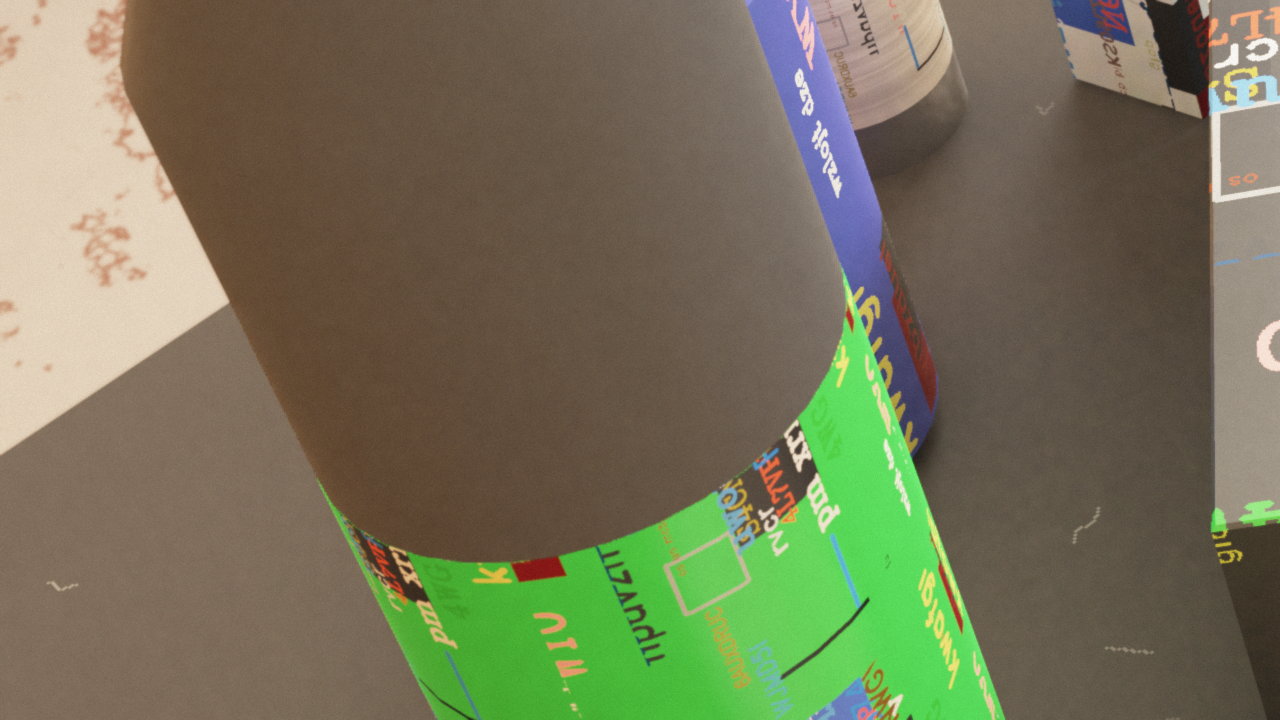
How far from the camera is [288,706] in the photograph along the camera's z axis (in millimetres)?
789

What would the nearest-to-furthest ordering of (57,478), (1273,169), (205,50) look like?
(205,50), (1273,169), (57,478)

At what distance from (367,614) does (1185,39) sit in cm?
21.6

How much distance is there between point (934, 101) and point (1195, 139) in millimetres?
60

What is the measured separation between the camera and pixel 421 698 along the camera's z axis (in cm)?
77.8

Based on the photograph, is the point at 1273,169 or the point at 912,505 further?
the point at 1273,169

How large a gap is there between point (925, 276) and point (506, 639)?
274 millimetres

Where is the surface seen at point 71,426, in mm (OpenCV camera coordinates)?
(-132, 15, 884)

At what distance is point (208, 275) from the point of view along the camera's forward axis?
211.7cm

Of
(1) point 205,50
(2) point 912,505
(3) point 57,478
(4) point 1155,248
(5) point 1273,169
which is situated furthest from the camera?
(3) point 57,478

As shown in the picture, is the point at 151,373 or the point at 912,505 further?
the point at 151,373

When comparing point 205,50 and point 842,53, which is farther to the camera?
point 842,53

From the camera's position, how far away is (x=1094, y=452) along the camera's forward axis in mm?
771

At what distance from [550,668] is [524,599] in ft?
0.050

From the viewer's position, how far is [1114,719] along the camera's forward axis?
0.715 metres

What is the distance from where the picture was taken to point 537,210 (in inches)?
20.49

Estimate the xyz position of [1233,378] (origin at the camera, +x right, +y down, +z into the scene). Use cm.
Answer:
(10.3, 0.3, 66.2)

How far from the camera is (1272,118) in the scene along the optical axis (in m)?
0.712

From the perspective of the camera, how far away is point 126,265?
2.149 metres

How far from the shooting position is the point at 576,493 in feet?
1.808

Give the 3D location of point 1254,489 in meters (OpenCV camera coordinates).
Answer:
(0.104, 0.022, 0.640)

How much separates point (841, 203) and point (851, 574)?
0.169 m

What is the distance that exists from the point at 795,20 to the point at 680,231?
19.2cm
